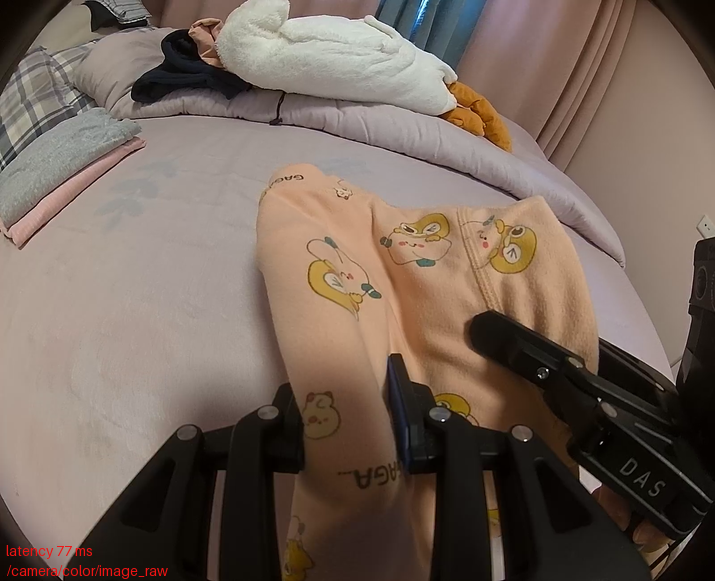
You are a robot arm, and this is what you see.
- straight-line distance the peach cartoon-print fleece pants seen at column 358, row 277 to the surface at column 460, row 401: 0.074 m
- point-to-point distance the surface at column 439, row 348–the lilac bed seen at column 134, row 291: 0.211 m
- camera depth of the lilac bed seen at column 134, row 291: 0.157 m
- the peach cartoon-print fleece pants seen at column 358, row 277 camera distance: 0.132 m
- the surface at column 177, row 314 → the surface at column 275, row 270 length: 0.112 m
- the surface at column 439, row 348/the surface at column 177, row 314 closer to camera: The surface at column 439, row 348
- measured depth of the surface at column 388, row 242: 0.147 m
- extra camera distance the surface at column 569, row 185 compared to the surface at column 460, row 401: 0.552 m
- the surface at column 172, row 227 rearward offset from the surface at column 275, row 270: 0.104 m
